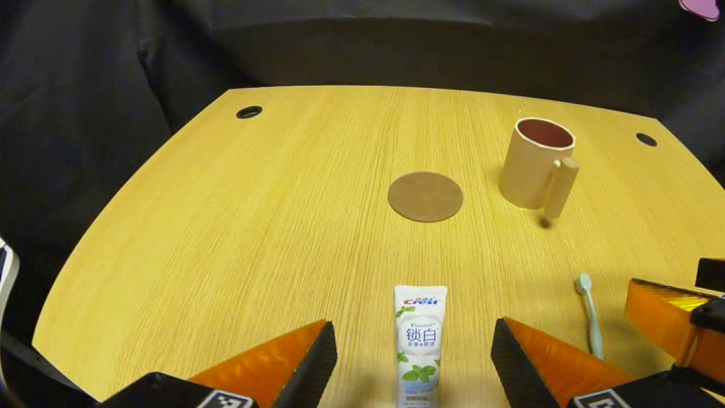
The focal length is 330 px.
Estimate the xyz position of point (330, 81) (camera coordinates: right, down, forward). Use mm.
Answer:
(-78, -300, 650)

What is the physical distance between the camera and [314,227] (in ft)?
1.116

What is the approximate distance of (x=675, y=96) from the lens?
1.599 feet

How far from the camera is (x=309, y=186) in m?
0.393

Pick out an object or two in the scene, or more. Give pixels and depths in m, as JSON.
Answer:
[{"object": "toothpaste", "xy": [418, 359], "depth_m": 0.206}]

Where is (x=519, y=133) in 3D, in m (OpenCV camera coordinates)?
(0.166, -0.086, 0.305)

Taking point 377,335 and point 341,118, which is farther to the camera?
point 341,118

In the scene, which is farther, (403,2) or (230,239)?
(403,2)

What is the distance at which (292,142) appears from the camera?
1.553ft

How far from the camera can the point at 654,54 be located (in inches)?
16.94

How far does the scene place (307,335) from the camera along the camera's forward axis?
0.130 meters

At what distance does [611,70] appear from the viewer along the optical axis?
50.2 cm

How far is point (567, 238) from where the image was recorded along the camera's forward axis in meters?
0.301

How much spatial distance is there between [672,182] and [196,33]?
1.034 m

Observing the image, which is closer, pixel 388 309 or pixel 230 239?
pixel 388 309

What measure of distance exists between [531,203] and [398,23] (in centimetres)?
47.0

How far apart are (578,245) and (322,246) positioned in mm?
276

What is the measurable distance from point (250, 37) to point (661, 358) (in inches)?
35.06
